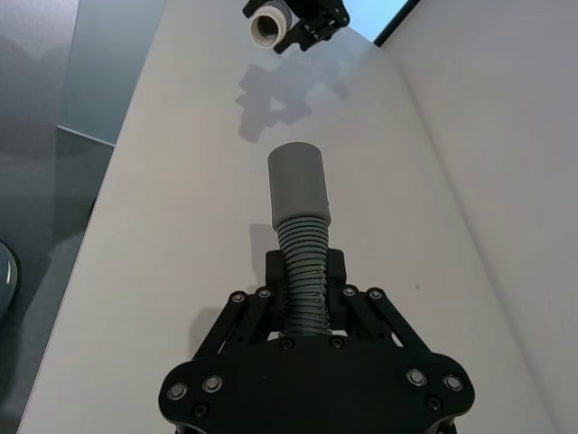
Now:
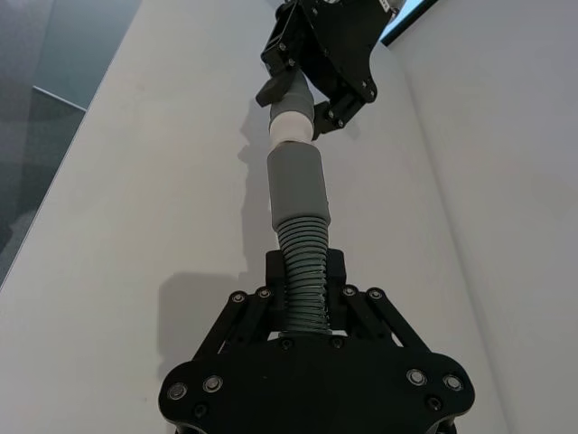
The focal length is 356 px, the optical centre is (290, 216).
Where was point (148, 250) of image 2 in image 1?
[186, 233]
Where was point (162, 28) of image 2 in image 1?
[174, 52]
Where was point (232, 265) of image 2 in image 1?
[258, 242]
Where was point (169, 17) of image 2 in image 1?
[179, 43]
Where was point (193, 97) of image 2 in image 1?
[208, 107]
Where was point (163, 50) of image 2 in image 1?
[177, 70]
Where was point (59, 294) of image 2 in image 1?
[120, 268]
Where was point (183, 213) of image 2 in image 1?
[211, 202]
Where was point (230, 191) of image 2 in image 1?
[249, 182]
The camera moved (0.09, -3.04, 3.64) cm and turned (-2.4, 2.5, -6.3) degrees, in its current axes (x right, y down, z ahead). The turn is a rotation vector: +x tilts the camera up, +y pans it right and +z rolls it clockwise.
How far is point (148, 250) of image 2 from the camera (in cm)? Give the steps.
Match in image 1: (186, 233)
Lens distortion: small
Without the rotation = (186, 233) rotated by (2.4, -2.5, 6.3) degrees = (169, 206)
Disparity in y = 206 - 250 = -44 px
Pixels from centre = 206 - 216 = -10 px
Depth = (focal length · move down - pixels from centre · move ahead) / disparity = (356 · (-3.04) - (-10) · 3.64) / (-44) = (-1082.24 - (-36.4)) / (-44) = -1045.84 / (-44) = 23.8 cm
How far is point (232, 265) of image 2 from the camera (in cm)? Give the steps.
Match in image 1: (258, 242)
Lens distortion: small
Without the rotation = (258, 242) rotated by (2.4, -2.5, 6.3) degrees = (241, 223)
Disparity in y = 223 - 265 = -42 px
Pixels from centre = 223 - 216 = 7 px
Depth = (focal length · move down - pixels from centre · move ahead) / disparity = (356 · (-3.04) - 7 · 3.64) / (-42) = (-1082.24 - 25.48) / (-42) = -1107.72 / (-42) = 26.4 cm
